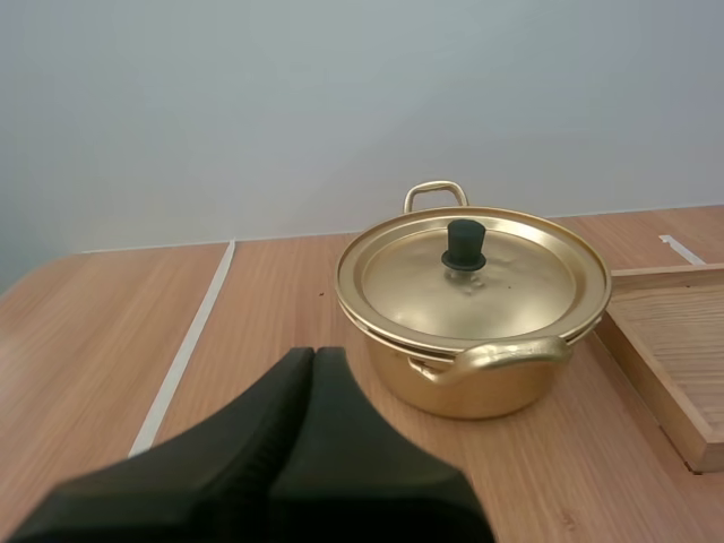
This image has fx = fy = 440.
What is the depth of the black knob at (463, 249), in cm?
28.2
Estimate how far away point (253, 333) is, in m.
0.36
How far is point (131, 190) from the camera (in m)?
0.46
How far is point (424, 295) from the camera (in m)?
0.27
